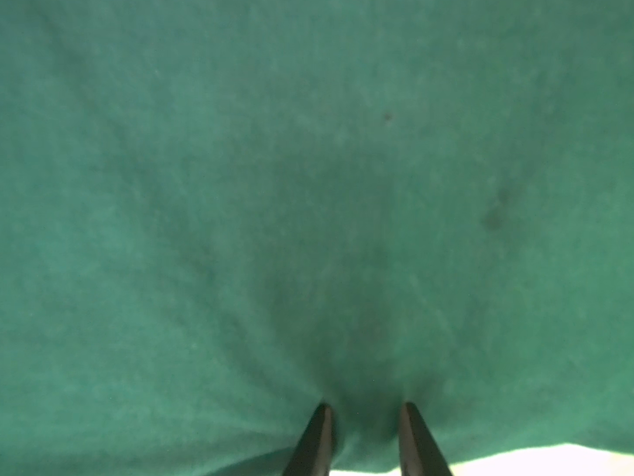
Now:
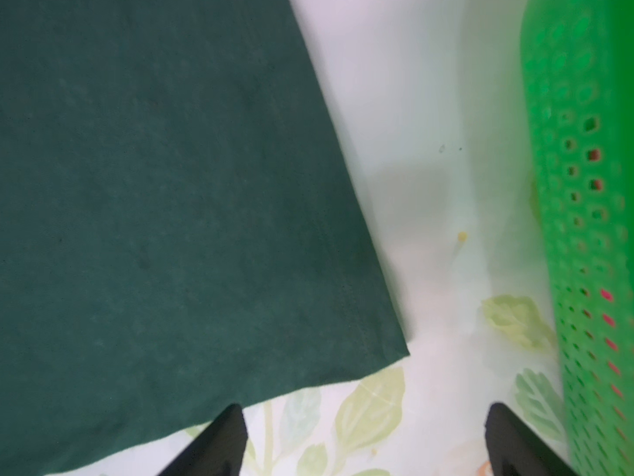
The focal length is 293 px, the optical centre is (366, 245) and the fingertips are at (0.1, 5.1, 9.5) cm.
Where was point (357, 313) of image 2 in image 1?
out of view
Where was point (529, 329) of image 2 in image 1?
out of view
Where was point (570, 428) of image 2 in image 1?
out of view
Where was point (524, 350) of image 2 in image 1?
out of view
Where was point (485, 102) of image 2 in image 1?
out of view
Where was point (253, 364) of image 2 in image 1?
[543, 405]
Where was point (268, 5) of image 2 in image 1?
out of view
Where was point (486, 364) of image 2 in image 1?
out of view
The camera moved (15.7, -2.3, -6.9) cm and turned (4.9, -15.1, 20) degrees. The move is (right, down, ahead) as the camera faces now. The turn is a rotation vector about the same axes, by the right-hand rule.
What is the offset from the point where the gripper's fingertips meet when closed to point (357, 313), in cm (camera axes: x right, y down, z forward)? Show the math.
In image 1: out of view, so can't triangulate
Estimated depth ≈ 14.3 cm
Right of the camera ≈ -0.4 cm
Down from the camera ≈ 3.1 cm
From the fingertips = (right, down, depth) - fingertips = (-0.4, 3.1, 14.3) - (0.1, 5.1, 9.5) = (-0.5, -2.0, 4.8) cm
Would closing now pinch that exact spot? no
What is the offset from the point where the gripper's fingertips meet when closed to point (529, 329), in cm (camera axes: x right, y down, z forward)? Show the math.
In image 1: out of view, so can't triangulate
Estimated depth ≈ 14.4 cm
Right of the camera ≈ 8.0 cm
Down from the camera ≈ 3.8 cm
From the fingertips = (right, down, depth) - fingertips = (8.0, 3.8, 14.4) - (0.1, 5.1, 9.5) = (7.9, -1.3, 4.9) cm
Would closing now pinch that exact spot? no
